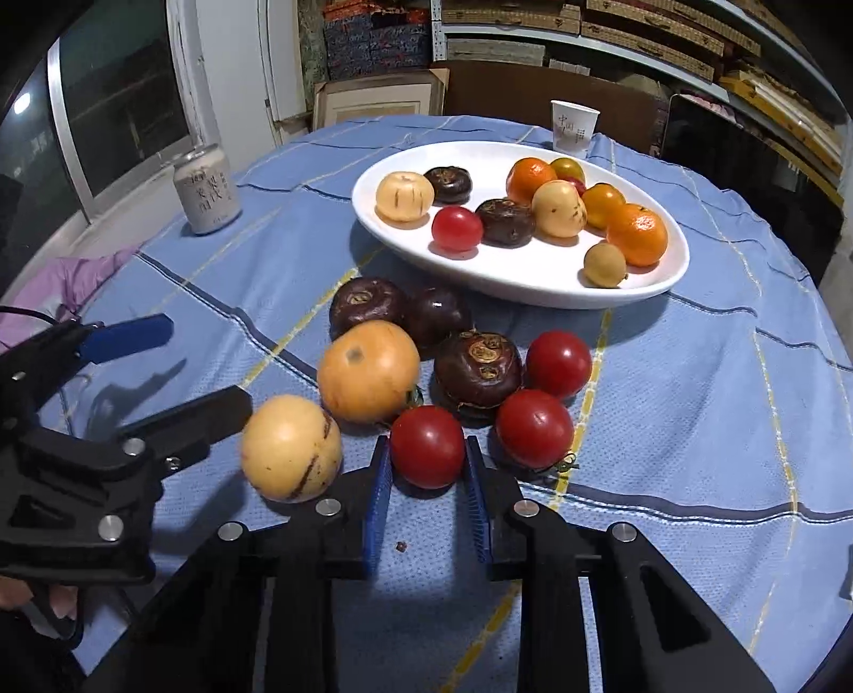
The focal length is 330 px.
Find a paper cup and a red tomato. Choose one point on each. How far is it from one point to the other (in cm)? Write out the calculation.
Paper cup: pixel (573, 119), depth ≈ 32.8 cm
Red tomato: pixel (427, 441), depth ≈ 10.8 cm
Offset in the image plane ≈ 41.5 cm
Depth offset = 32.8 − 10.8 = 22.0 cm
Total distance = √(offset in the image plane² + depth offset²) = √(41.5² + 22.0²) = 47.0 cm
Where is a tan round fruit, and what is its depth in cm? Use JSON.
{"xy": [291, 453], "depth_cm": 9.7}
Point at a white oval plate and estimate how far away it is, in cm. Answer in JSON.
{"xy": [540, 273], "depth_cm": 18.8}
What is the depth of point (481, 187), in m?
0.266
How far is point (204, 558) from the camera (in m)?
0.052
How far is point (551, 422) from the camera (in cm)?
10.9
